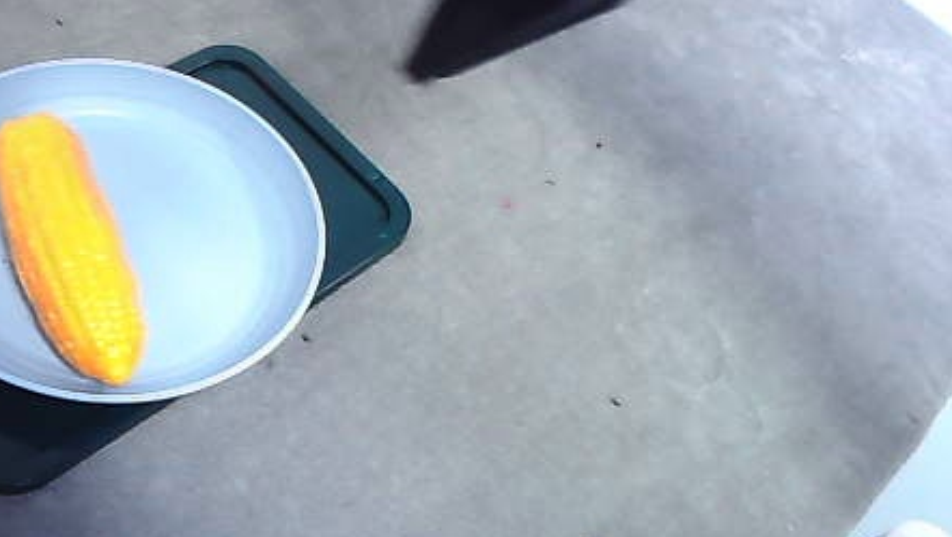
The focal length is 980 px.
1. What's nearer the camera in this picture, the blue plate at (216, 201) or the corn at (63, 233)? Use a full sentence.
Of the blue plate at (216, 201) and the corn at (63, 233), the one in front from the camera's view is the corn.
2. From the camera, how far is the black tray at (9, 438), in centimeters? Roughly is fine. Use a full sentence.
Along the camera's viewing axis, the black tray at (9, 438) is 42 cm out.
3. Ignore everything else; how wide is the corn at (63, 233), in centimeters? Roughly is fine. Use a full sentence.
The width of the corn at (63, 233) is 5 cm.
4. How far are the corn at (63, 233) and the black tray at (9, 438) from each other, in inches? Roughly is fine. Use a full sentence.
The Euclidean distance from the corn at (63, 233) to the black tray at (9, 438) measures 4 in.
